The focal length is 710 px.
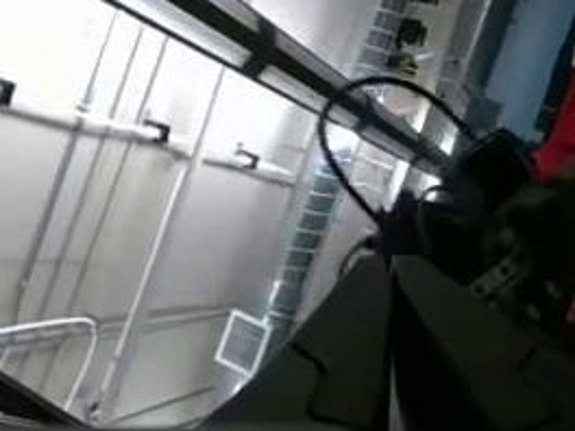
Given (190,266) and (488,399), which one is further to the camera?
(190,266)

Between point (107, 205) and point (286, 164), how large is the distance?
1321mm

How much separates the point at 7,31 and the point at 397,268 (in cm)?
254.1

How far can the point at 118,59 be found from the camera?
2.83 m

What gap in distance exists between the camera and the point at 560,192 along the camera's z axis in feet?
1.27

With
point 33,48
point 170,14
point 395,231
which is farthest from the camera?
point 33,48

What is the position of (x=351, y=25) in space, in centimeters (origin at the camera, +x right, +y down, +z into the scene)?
(38.7, -114.3, 414.8)

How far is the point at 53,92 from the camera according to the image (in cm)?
262.7

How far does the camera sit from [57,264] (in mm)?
2973

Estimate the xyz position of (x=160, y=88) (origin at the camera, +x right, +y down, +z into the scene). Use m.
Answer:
(-0.555, -0.560, 3.080)

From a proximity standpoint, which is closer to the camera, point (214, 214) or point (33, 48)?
point (33, 48)

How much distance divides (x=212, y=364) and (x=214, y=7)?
2664 millimetres

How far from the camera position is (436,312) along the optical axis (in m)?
0.08

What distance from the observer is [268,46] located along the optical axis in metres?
2.35

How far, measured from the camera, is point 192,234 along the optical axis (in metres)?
3.63

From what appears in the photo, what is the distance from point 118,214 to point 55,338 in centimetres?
59.0

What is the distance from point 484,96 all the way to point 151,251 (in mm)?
2689

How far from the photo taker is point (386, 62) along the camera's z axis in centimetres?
421.4

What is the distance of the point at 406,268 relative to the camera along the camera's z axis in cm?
9.7

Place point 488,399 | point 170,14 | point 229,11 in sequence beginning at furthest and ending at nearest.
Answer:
1. point 229,11
2. point 170,14
3. point 488,399

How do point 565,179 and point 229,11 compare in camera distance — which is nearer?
point 565,179

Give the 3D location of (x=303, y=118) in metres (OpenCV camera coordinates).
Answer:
(0.100, -0.575, 4.140)

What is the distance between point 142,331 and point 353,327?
3580mm
